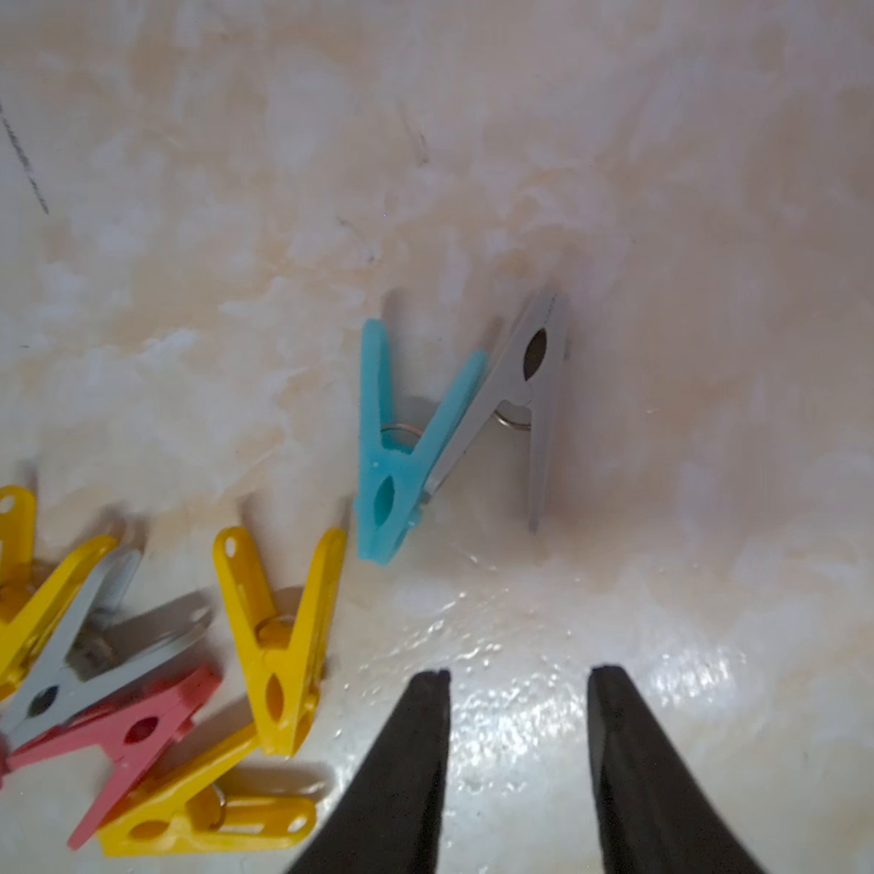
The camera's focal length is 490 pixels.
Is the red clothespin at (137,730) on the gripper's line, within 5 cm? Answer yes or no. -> no
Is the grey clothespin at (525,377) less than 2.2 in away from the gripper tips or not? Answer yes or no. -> no
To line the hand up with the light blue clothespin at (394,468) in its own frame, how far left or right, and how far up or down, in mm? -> The sideways and vertical offset from the gripper's axis to the light blue clothespin at (394,468) is 35 mm to the left and 24 mm up.
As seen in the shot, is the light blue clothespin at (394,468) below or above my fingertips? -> In the shot, the light blue clothespin at (394,468) is above the fingertips.
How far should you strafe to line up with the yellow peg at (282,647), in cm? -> For the yellow peg at (282,647): 6.5 cm to the left.
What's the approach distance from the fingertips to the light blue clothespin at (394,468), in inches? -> Roughly 1.8 in.
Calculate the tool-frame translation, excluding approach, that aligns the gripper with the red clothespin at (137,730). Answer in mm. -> To center the red clothespin at (137,730) on the tool axis, the gripper moves 107 mm to the left and 39 mm down.
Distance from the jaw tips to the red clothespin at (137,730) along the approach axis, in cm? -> Still 2.2 cm.
